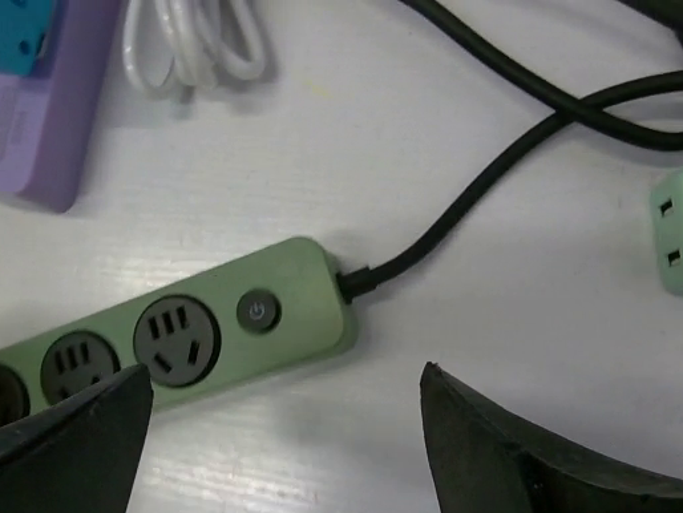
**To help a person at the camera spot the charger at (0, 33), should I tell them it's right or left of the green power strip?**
Left.

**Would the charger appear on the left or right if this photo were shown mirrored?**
Right.

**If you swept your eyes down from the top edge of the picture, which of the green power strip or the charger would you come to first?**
The charger.

